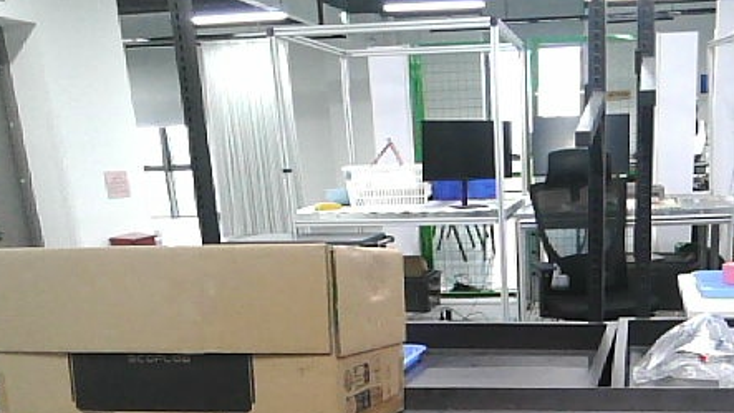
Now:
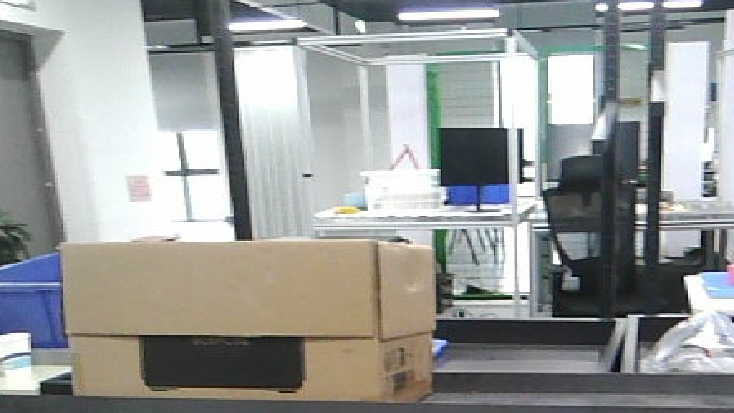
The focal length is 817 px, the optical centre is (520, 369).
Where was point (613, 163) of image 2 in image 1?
[601, 156]
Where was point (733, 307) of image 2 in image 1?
[729, 309]
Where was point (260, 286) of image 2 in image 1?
[203, 297]
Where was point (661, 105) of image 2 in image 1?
[651, 95]
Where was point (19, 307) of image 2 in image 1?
out of view
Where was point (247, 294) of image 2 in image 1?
[188, 306]
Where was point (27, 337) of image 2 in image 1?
out of view
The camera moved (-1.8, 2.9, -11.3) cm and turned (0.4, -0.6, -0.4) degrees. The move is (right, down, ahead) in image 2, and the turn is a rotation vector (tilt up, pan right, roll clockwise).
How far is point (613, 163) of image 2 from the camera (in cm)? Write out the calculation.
In image 1: (601, 156)
Lens distortion: small
Corrected for the turn = (601, 156) rotated by (-0.4, 0.6, 0.4) degrees = (611, 162)
Shift in x = 611 − 613 = -2 px, too small to triangulate
Estimated depth ≈ 168.5 cm
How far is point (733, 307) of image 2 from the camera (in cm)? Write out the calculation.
In image 1: (729, 309)
Lens distortion: small
Corrected for the turn = (729, 309) rotated by (-0.4, 0.6, 0.4) degrees = (738, 316)
Shift in y = 316 − 307 = 9 px, too small to triangulate
Estimated depth ≈ 186.6 cm
